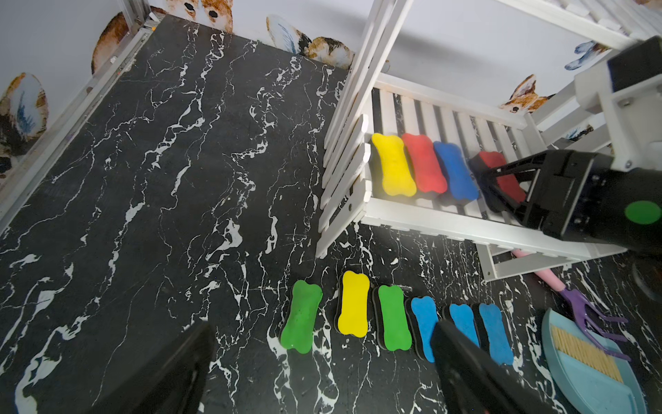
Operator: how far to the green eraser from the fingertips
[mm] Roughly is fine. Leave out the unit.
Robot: 195
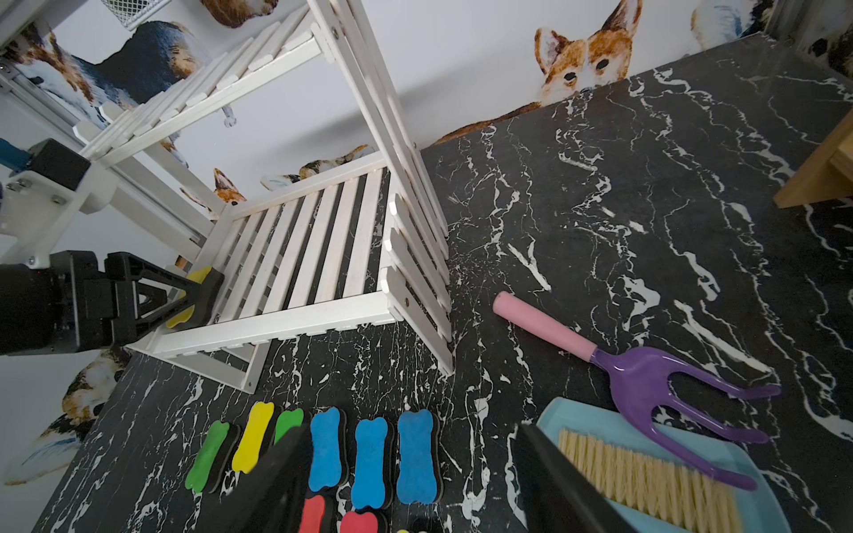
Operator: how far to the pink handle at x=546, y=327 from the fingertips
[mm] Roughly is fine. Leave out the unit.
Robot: 236
